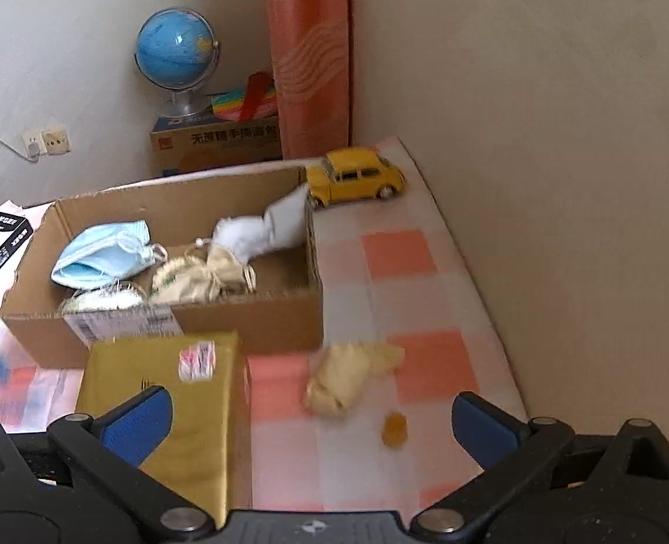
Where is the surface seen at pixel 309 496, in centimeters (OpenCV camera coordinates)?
(-1.3, 12.8, 22.7)

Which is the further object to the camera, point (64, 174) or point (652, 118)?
point (64, 174)

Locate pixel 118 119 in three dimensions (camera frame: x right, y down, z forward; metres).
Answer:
(-0.641, -0.467, 1.146)

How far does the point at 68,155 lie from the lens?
3.888ft

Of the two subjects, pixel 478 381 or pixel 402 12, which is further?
pixel 402 12

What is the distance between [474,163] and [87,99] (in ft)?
3.95

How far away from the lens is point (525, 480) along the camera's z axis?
6.4 centimetres

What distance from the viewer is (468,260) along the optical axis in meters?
0.36

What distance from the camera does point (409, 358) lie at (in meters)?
0.29

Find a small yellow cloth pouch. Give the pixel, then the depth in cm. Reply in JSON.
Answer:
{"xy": [347, 374], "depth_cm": 25.4}

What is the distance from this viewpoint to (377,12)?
54.7cm

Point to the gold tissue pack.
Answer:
(177, 394)

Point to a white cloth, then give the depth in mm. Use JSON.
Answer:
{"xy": [265, 230], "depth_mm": 333}

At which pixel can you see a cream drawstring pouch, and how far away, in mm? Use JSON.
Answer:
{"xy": [197, 280], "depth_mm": 287}

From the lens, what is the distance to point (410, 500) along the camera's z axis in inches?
8.78

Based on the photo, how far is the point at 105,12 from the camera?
3.012 feet

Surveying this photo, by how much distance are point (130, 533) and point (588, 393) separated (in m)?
0.23

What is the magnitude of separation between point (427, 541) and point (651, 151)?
0.17 meters

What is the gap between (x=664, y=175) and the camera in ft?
0.45

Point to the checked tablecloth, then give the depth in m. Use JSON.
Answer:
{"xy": [423, 301], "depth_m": 0.331}

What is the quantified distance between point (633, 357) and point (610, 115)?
11.2 centimetres

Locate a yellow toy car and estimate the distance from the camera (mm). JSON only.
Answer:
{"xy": [355, 174], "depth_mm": 408}

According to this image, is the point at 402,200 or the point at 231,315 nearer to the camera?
the point at 231,315
